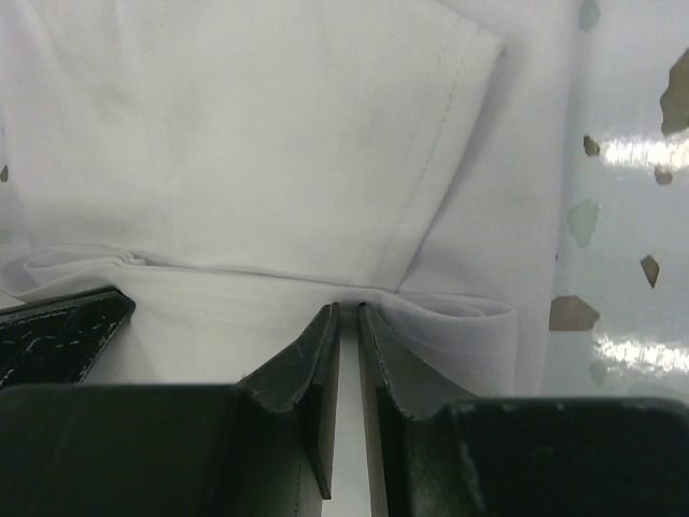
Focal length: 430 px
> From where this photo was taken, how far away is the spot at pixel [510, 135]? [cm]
Depth: 12.3 cm.
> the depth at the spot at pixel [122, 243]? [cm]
Depth: 19.3 cm.
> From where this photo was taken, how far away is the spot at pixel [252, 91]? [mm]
About 154 mm from the camera.
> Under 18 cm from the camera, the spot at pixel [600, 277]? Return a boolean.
True
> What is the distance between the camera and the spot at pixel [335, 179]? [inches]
5.9 in.
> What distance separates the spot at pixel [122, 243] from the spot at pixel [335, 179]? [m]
About 0.110 m.
